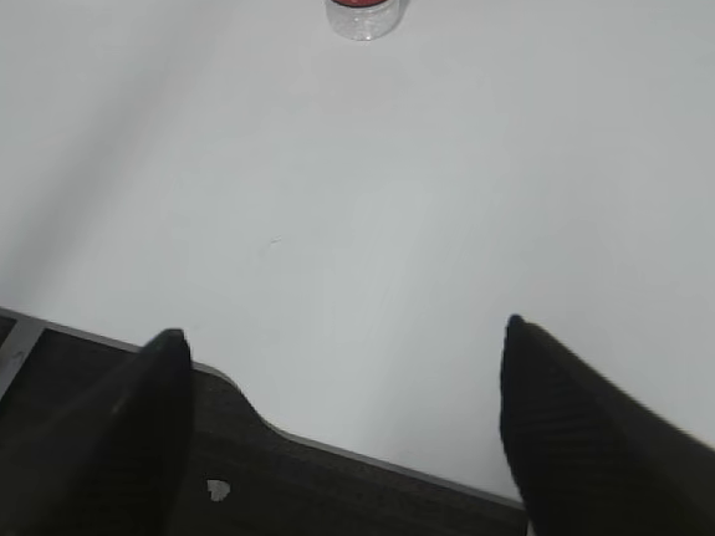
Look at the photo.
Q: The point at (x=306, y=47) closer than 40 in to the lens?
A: yes
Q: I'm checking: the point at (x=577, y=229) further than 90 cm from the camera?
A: no
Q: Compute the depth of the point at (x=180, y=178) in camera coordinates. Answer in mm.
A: ~431 mm
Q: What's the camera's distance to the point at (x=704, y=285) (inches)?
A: ~14.4 in
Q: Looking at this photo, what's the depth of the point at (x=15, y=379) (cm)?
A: ~120.0 cm
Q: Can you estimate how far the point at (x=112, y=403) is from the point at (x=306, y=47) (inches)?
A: ~17.6 in
